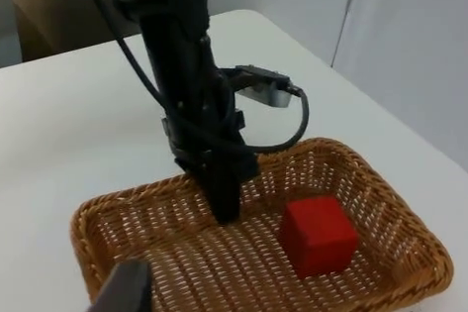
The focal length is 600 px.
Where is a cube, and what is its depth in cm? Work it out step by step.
Position in the image: (319, 236)
Endpoints: (311, 198), (325, 273)
Span in the image = √((325 − 311)² + (273 − 198)²) = 76 px
Physical span ≈ 7.5 cm
Distance from the camera = focal length × physical span / span in the image = 600 × 7.5 / 76 = 59.2 cm
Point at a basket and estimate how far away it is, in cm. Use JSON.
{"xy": [83, 230], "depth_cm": 56.1}
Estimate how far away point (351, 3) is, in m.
0.888
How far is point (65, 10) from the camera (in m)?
2.035
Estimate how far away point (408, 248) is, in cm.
59.6
